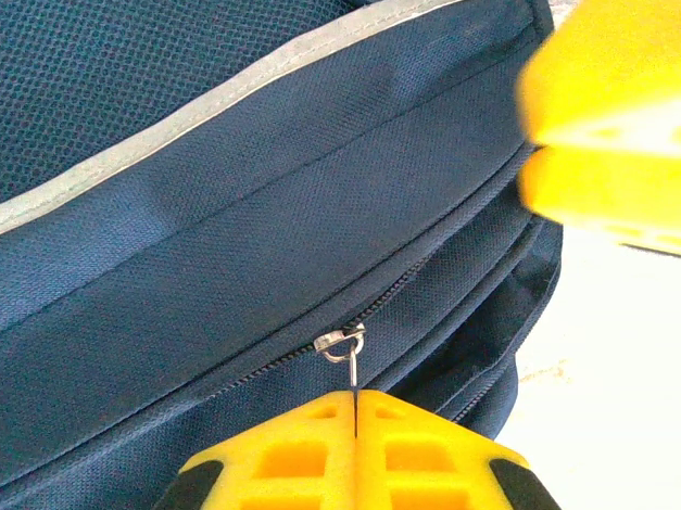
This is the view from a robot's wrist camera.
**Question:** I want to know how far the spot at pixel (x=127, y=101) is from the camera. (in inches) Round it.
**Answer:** roughly 4 inches

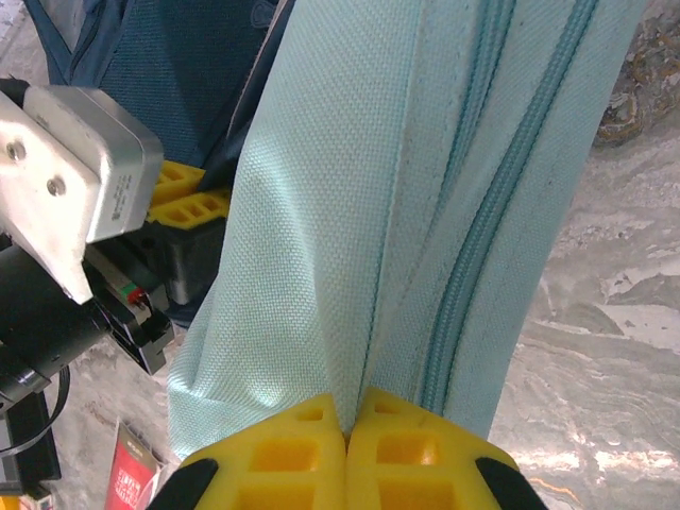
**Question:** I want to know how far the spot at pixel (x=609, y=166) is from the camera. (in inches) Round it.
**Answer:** roughly 8 inches

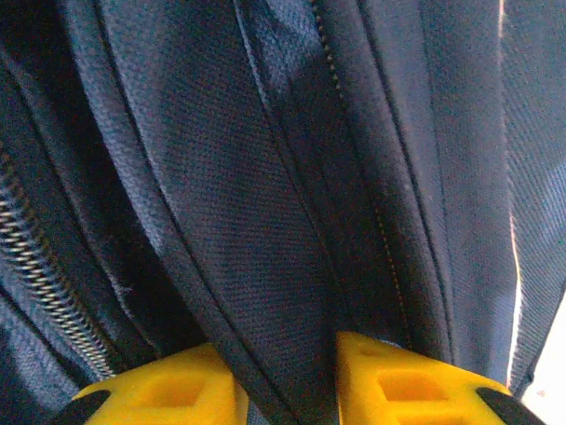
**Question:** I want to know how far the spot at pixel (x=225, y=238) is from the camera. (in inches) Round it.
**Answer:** roughly 3 inches

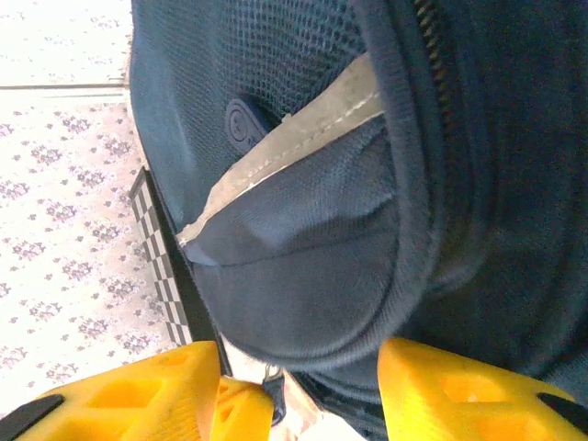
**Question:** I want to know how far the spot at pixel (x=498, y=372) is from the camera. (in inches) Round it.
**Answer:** roughly 3 inches

